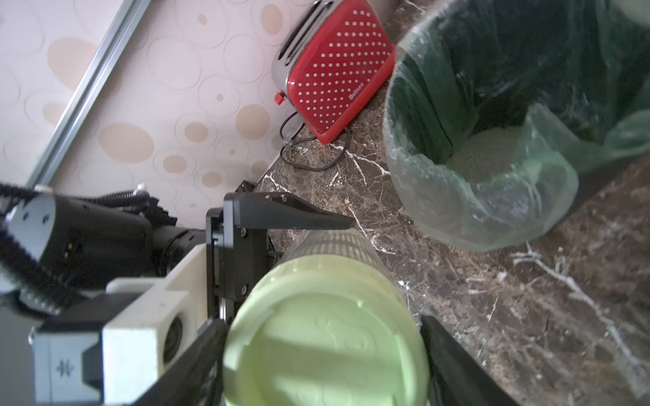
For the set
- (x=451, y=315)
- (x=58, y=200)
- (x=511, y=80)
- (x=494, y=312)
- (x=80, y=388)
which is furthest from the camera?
(x=451, y=315)

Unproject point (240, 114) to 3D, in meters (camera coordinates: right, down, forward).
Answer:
(-0.240, -0.235, 0.657)

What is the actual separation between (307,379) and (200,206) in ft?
2.653

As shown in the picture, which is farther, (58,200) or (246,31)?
(246,31)

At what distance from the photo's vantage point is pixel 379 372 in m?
0.082

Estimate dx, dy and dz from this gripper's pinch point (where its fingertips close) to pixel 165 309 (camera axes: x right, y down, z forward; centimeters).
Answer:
(-6.8, -0.8, 0.1)

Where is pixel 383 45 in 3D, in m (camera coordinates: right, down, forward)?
(0.133, -0.327, 0.510)

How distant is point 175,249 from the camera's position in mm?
190

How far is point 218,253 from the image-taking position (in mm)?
158

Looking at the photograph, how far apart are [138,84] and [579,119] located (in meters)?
0.778

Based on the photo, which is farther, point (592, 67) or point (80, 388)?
point (592, 67)

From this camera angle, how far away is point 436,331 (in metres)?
0.083

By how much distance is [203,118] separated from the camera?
0.616 m

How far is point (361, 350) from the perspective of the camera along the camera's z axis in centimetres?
8.2

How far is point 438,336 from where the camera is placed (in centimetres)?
8.1

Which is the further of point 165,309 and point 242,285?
point 242,285

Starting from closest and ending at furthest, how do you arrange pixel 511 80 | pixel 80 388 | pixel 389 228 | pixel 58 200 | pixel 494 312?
pixel 80 388 → pixel 58 200 → pixel 511 80 → pixel 494 312 → pixel 389 228

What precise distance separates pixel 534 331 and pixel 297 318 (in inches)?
15.00

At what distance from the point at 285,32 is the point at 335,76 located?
214 millimetres

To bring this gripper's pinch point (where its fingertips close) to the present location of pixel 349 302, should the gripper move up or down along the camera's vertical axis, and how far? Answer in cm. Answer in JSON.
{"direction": "up", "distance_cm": 1.8}

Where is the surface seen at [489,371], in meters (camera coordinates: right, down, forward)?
(0.229, 0.219, 0.313)

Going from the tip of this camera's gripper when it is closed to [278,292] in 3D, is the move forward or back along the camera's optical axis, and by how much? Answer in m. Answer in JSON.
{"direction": "back", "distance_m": 0.017}

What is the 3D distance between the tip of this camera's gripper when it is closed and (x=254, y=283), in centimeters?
9.4

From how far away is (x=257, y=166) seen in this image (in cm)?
79.0

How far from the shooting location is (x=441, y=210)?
0.191 metres

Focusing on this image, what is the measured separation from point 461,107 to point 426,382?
0.338m
